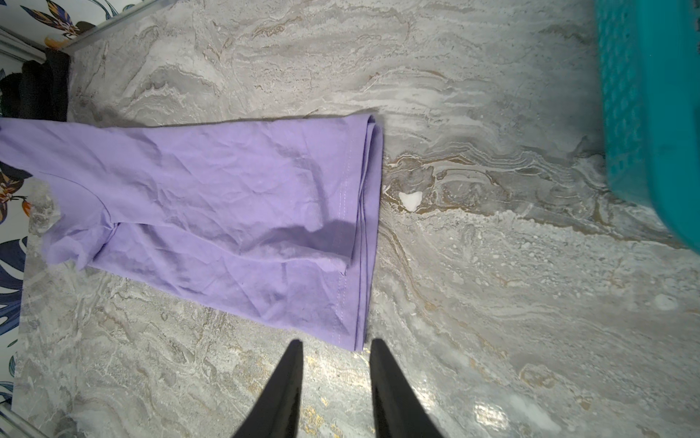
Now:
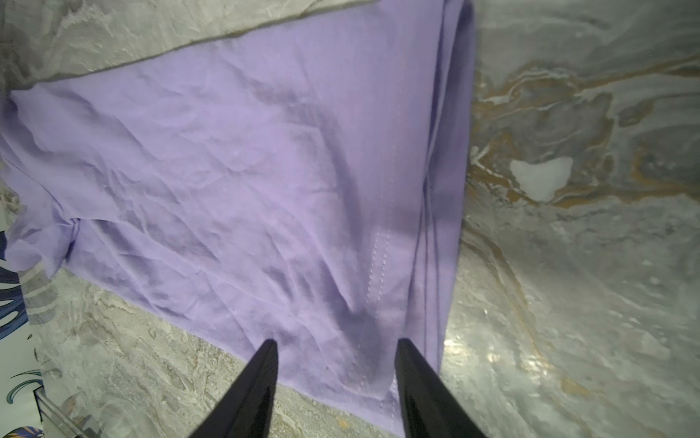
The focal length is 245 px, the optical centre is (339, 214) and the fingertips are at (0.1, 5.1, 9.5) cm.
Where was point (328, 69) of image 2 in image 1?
[317, 143]
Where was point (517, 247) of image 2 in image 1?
[403, 233]
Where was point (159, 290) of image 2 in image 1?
[184, 275]
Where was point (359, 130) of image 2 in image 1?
[331, 173]
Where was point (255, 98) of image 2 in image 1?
[277, 153]
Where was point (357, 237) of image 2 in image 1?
[327, 227]
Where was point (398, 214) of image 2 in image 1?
[347, 215]
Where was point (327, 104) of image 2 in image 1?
[316, 159]
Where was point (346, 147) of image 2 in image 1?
[324, 182]
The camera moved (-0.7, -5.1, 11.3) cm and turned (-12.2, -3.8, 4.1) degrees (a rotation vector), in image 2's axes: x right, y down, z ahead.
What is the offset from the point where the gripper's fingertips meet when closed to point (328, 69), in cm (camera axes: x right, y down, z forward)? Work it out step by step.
Same point in image 1: (317, 143)
Lens distortion: small, but non-square pixels can throw off triangulation
Estimated depth ≈ 13.3 cm
Right of the camera ≈ -0.6 cm
Down from the camera ≈ -7.3 cm
Offset = (right, down, depth) - fingertips = (-0.6, -7.3, 13.3) - (0.1, 5.1, 9.5) = (-0.7, -12.4, 3.8) cm
Is that point where the fingertips would close? no
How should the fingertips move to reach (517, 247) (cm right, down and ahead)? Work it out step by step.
Same point in image 1: (403, 233)
Lens distortion: small
With the camera's turn undone = (403, 233) rotated by (12.2, 3.8, -4.1) degrees = (421, 175)
Shift in x = 421 - 517 = -96 px
Pixels from centre = 421 - 339 = 82 px
Depth = (focal length × move right - pixels from centre × move ahead) / shift = (245 × (-0.7) - 82 × 11.3) / (-96) = (-171.5 - 926.6) / (-96) = -1098.1 / (-96) = 11.4 cm
Right of the camera = (x - centre x) × depth / focal length = (517 - 339) × 11.4 / 245 = 8.3 cm
Down from the camera = (y - centre y) × depth / focal length = (247 - 214) × 11.4 / 245 = 1.5 cm
Offset = (right, down, depth) - fingertips = (8.3, 1.5, 11.4) - (0.1, 5.1, 9.5) = (8.2, -3.6, 1.9) cm
Is that point where the fingertips would close? no
